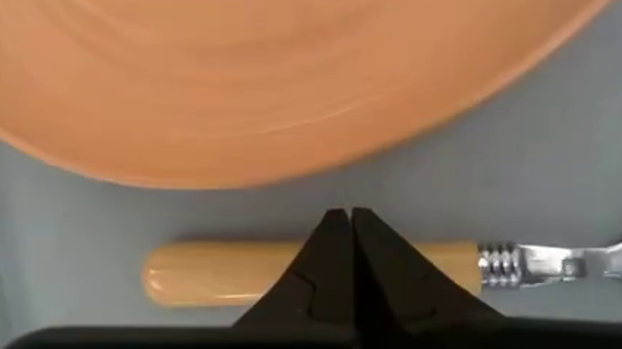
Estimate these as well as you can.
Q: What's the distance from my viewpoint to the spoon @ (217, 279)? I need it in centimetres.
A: 14.0
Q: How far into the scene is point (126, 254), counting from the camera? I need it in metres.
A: 0.157
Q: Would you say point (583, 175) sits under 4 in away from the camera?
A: No.
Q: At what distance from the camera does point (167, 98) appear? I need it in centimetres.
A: 13.2
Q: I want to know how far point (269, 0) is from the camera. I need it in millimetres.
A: 137
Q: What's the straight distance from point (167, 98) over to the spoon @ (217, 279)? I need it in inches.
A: 2.1
